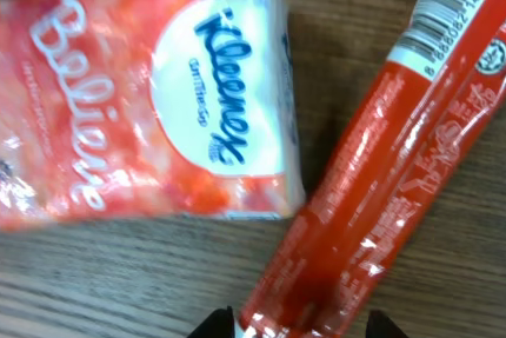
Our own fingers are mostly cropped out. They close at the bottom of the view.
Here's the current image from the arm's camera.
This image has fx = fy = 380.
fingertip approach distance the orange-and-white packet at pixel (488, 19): 1.1 inches.
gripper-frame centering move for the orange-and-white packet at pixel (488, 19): 1.8 inches right / 2.8 inches up.
